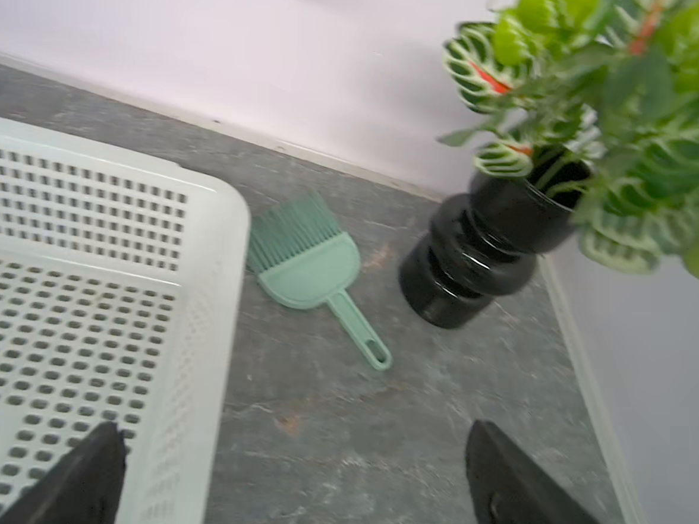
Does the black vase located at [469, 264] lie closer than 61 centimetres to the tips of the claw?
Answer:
Yep.
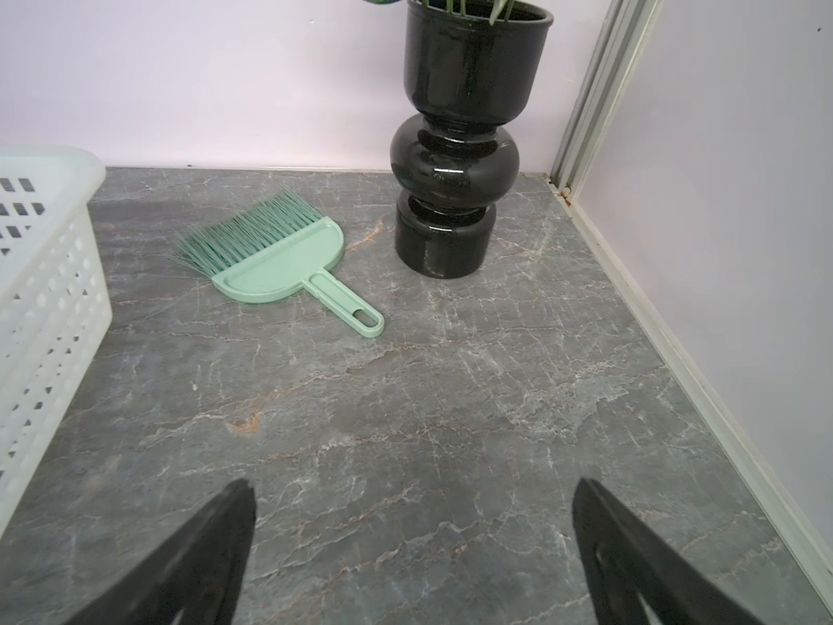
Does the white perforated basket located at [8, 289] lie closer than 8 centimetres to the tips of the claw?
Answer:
Nope.
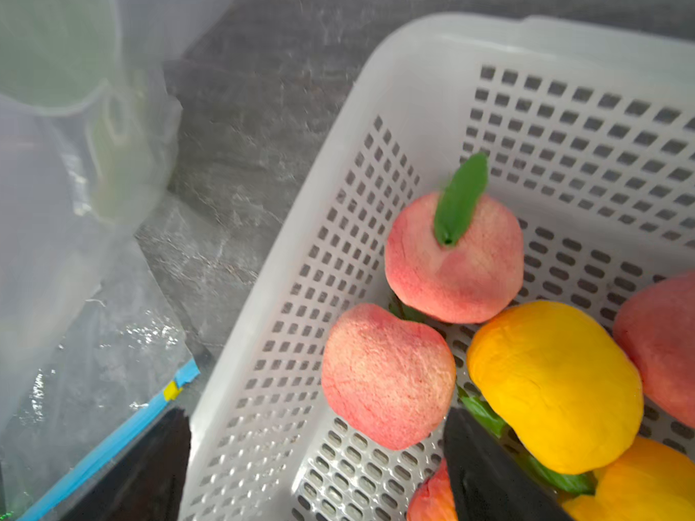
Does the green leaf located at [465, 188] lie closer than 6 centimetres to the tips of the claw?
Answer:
Nope.
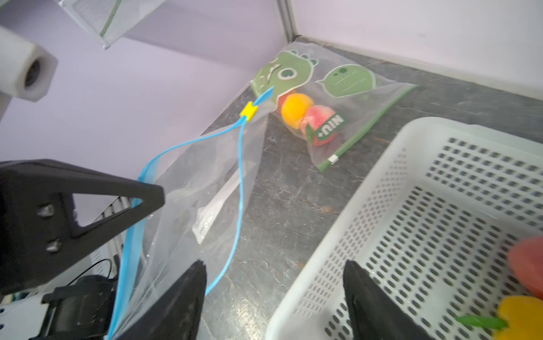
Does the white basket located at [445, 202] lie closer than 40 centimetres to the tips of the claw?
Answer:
Yep.
